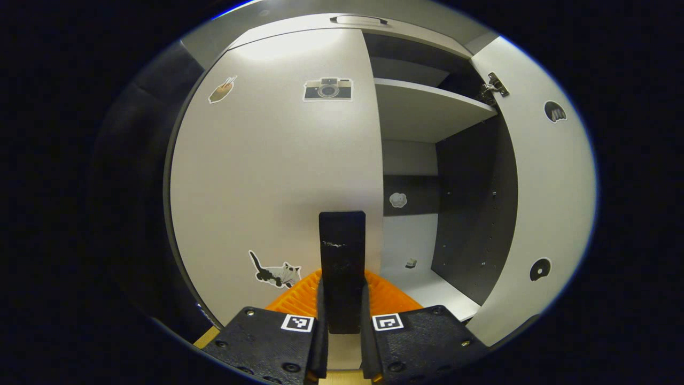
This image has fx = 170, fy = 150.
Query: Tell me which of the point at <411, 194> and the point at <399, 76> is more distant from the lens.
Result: The point at <411, 194>.
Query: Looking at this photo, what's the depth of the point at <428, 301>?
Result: 29.0 cm.
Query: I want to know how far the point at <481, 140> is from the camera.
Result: 23.4 cm.
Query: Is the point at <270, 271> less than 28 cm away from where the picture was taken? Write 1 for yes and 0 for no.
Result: 1
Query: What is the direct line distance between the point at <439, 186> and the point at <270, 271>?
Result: 48.1 cm.
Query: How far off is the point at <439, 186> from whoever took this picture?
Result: 44.3 cm.
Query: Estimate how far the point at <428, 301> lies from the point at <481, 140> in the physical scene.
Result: 41.5 cm.
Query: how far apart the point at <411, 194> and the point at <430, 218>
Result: 10.8 cm.
